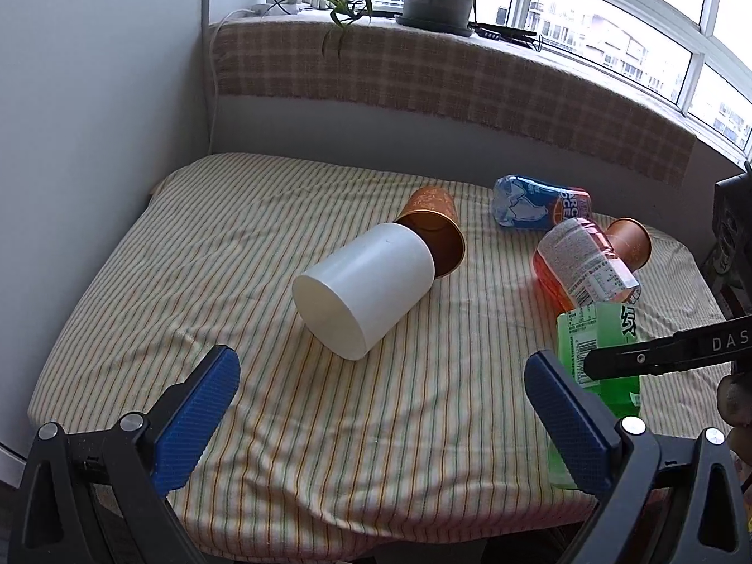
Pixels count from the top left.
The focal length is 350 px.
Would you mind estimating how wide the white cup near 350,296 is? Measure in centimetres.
The white cup near 350,296 is approximately 6.7cm in width.
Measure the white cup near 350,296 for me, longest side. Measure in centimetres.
End to end, the white cup near 350,296 spans about 11.0cm.
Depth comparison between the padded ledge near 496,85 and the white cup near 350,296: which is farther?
Of the padded ledge near 496,85 and the white cup near 350,296, the more remote from the camera is the padded ledge.
